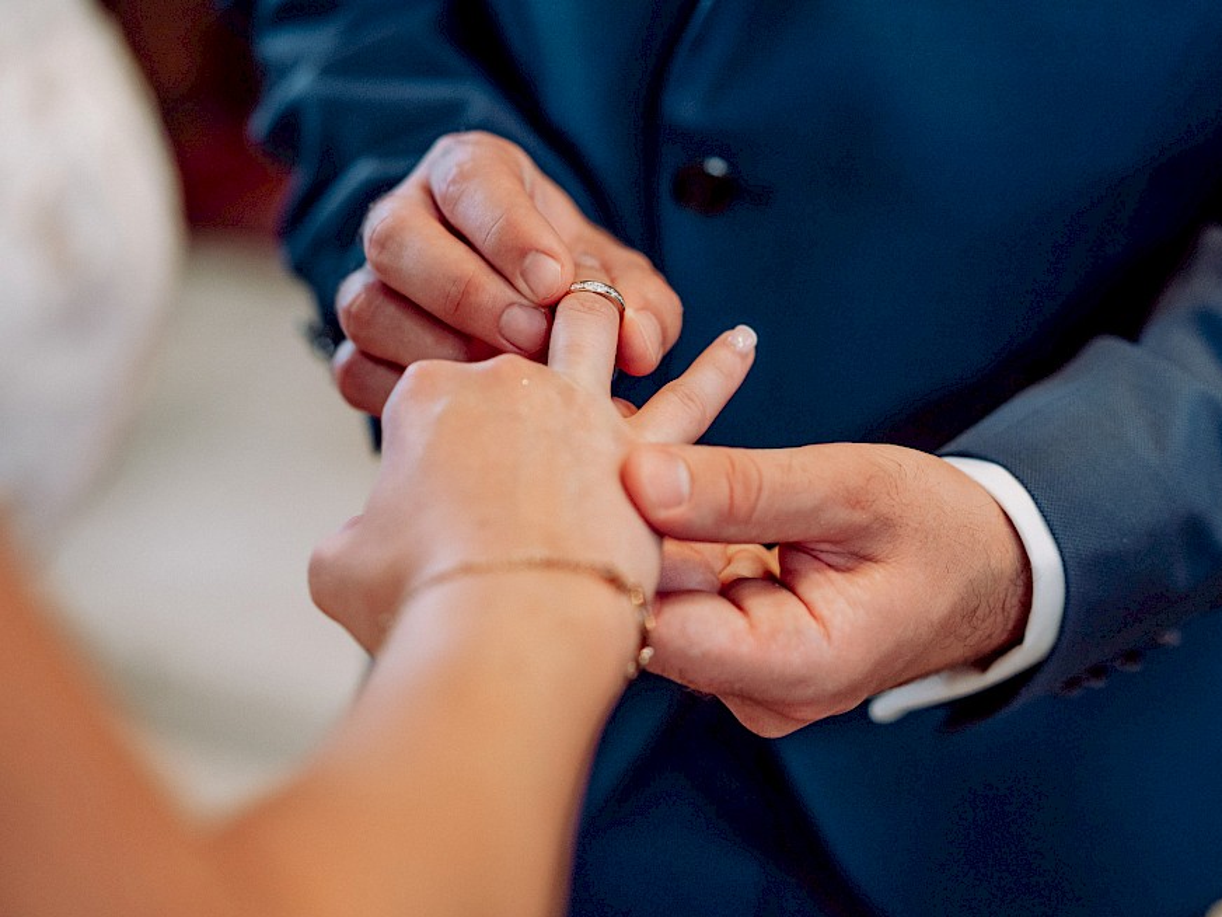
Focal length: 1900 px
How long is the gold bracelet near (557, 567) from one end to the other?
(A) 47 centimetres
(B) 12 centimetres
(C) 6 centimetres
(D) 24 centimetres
C
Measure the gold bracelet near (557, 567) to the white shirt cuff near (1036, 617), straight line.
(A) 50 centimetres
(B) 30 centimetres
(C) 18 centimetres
C
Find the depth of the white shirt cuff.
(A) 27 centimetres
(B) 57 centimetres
B
